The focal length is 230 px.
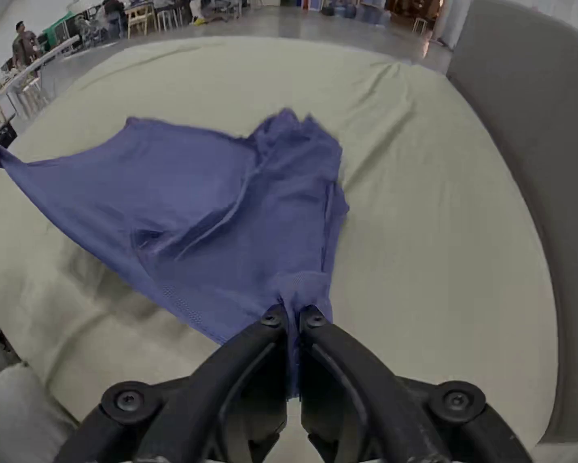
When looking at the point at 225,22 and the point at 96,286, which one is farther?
the point at 225,22

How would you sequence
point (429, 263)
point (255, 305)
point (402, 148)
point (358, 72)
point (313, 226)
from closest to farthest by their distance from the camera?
point (255, 305) < point (313, 226) < point (429, 263) < point (402, 148) < point (358, 72)

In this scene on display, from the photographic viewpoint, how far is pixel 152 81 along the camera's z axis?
1.932 feet

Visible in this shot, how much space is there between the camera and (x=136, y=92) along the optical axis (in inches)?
21.70

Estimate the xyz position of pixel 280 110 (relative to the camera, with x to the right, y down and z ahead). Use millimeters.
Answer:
(-20, -278, 481)

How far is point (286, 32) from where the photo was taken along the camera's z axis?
2.53 meters

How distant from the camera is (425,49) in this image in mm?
3046

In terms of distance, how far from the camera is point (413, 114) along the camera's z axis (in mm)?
529

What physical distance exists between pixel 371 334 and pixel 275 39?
1213 mm

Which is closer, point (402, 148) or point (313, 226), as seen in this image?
point (313, 226)

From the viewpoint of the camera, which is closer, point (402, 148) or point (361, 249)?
point (361, 249)

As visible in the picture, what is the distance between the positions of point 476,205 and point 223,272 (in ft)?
1.63

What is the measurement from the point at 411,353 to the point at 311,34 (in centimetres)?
383.3

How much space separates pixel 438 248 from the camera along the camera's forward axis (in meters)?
0.33

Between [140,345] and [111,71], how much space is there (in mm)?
1194

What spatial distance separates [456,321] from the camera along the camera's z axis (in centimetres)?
27.0

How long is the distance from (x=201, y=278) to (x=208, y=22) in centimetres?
506.7

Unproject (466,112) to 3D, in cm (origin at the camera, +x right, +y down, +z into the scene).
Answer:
(66.2, -42.1, 60.0)

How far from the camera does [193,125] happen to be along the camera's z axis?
0.46 m

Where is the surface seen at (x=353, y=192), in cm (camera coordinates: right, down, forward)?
(11.0, -6.5, 37.7)

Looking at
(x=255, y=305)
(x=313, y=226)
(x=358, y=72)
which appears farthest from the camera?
(x=358, y=72)

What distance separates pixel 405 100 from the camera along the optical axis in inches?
22.45

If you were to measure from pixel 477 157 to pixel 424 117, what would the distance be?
19.3 centimetres
